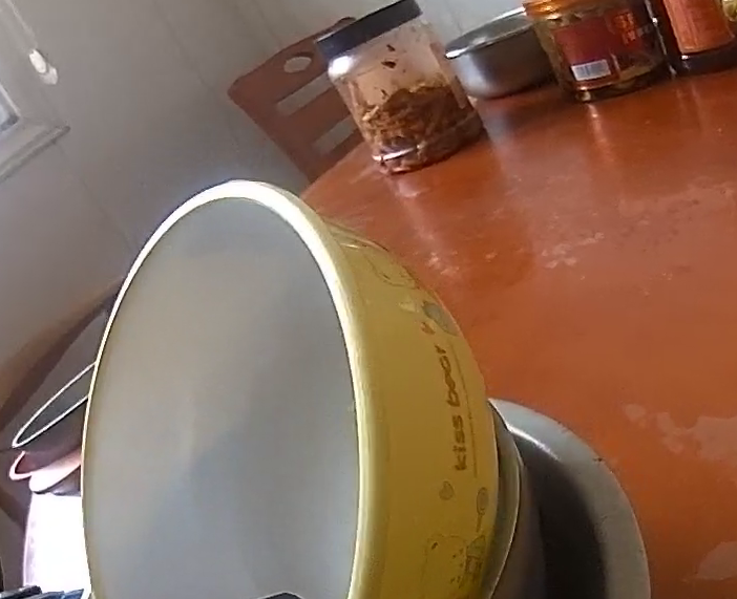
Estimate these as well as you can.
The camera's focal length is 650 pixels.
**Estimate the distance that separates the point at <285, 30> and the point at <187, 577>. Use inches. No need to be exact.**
63 inches

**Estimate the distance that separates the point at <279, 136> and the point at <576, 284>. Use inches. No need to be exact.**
41 inches

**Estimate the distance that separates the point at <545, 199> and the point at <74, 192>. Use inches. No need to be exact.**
41 inches

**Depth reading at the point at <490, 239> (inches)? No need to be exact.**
14 inches

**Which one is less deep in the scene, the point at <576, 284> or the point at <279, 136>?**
The point at <576, 284>

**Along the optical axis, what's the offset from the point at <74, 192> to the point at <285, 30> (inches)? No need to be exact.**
15 inches

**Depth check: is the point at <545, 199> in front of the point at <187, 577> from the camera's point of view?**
Nope

